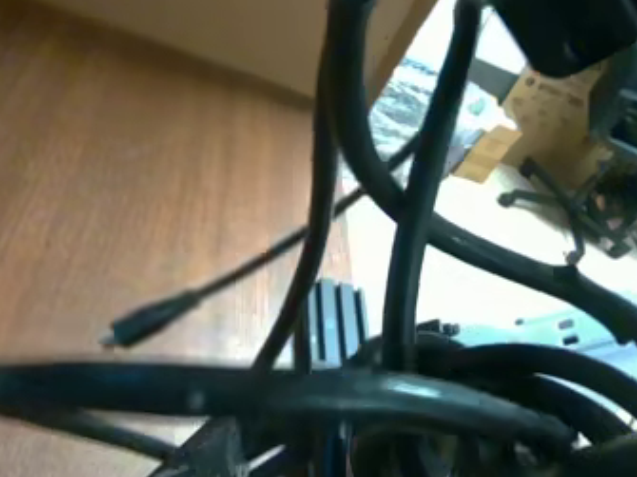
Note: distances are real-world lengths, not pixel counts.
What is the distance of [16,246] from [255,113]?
35.1 centimetres

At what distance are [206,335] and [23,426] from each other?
14.8 cm

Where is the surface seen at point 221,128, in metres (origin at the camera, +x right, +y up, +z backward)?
(-0.110, 0.126, -0.714)

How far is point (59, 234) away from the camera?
522 millimetres

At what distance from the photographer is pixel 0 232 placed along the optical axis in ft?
1.644

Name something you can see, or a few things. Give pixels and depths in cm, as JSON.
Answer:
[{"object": "small plug", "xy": [130, 329], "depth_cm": 48.7}]

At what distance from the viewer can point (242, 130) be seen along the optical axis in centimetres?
72.9

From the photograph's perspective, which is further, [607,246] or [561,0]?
[607,246]

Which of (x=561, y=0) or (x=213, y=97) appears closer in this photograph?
(x=561, y=0)

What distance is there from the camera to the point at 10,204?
52.3 centimetres

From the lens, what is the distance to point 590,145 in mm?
2708

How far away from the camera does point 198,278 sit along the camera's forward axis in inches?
21.61

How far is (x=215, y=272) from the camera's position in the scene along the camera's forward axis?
56.2 cm

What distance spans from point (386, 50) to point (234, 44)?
0.198 m

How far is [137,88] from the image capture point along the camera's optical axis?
2.312ft

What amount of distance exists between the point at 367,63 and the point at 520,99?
215.5cm

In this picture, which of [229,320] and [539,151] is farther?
[539,151]

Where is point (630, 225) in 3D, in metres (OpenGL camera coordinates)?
(1.363, 0.058, -2.606)
